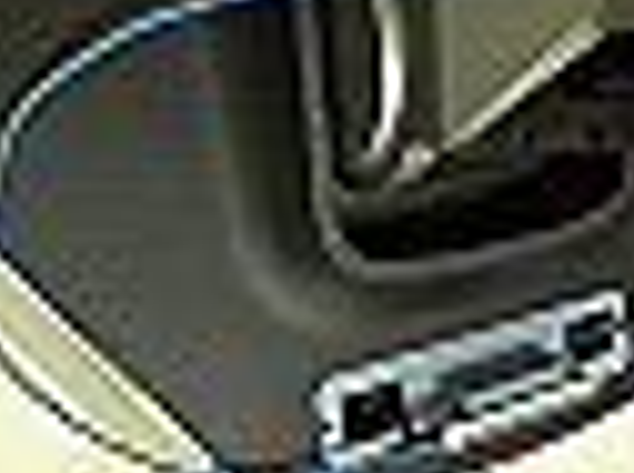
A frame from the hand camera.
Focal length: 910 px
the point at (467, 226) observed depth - 52.8 centimetres
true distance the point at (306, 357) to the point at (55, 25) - 19.3 centimetres
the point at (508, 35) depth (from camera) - 33.9 centimetres
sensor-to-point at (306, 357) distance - 47.2 centimetres
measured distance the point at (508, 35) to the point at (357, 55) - 8.6 centimetres
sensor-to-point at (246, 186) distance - 44.8 centimetres
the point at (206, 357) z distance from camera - 45.0 centimetres
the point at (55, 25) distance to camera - 41.3 centimetres
